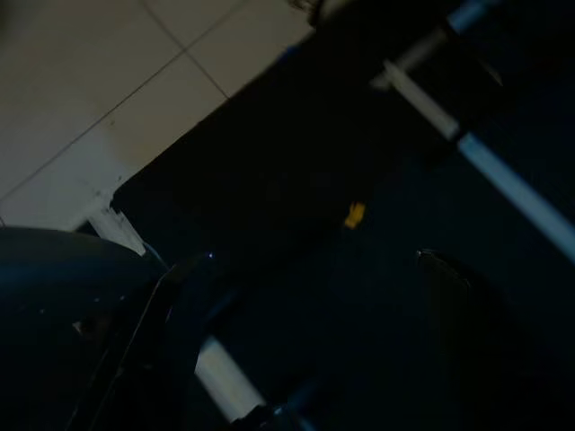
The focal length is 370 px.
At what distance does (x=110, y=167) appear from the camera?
2.802 feet

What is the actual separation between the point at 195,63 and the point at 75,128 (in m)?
0.341

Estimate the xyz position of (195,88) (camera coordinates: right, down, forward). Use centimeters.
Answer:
(-22.6, -29.7, 88.5)

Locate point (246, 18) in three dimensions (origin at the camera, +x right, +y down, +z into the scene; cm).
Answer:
(-10.6, -48.9, 92.4)

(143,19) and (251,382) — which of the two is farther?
(143,19)

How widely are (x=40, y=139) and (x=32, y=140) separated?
0.074 feet

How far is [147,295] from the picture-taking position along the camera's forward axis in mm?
87

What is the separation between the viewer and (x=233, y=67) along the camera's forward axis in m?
0.886

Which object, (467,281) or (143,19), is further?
(143,19)

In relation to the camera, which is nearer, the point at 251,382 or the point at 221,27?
the point at 251,382

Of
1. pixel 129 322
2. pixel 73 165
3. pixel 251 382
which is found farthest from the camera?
pixel 73 165

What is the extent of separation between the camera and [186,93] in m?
0.884

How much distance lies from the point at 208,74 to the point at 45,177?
467 millimetres

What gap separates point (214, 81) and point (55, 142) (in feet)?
1.399

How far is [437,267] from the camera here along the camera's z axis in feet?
0.339

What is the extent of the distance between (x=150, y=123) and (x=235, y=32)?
31.4 cm

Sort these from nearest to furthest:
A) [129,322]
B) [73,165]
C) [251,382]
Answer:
[129,322]
[251,382]
[73,165]

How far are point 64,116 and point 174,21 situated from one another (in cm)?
37.6

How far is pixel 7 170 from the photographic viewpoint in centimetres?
90.0

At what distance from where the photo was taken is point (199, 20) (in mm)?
947

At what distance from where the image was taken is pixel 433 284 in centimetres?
10.2

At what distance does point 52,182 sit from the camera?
86.9 cm

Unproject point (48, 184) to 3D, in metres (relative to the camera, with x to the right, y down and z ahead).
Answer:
(-0.576, -0.062, 0.869)
